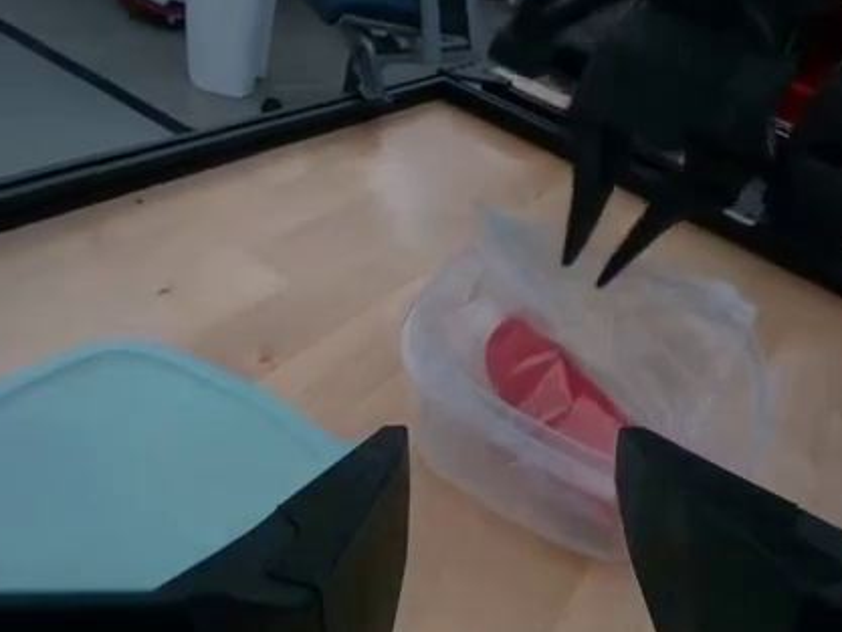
Looking down the gripper's axis, the fingertips are behind the light-blue square plastic lid by 13 cm.
To center on the light-blue square plastic lid, the arm must translate left.
